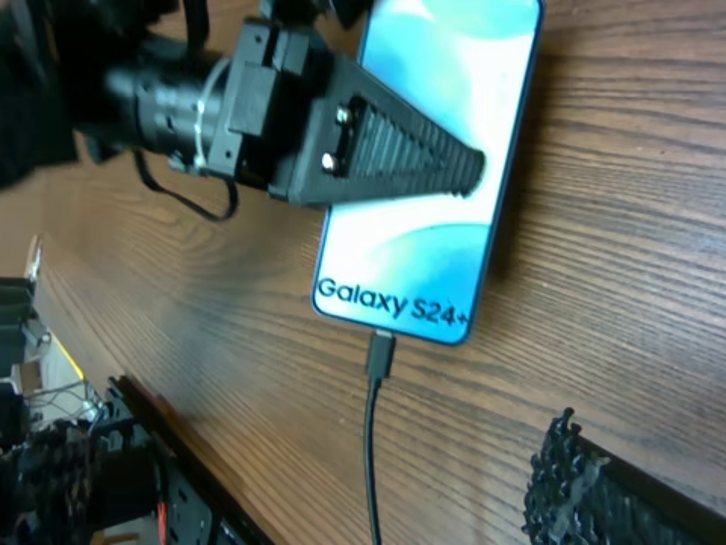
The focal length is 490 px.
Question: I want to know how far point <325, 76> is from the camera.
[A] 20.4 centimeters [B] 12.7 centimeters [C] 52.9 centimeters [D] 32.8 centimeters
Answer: A

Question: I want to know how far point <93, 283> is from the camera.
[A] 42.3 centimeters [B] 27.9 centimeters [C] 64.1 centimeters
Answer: C

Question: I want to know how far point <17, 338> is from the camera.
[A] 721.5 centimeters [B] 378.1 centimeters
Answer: B

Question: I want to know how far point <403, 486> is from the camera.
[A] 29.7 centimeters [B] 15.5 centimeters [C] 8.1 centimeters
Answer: A

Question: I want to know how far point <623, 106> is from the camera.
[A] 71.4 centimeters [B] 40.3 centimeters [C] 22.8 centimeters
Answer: C

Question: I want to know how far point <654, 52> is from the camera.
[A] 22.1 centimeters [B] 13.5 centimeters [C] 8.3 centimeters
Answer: A

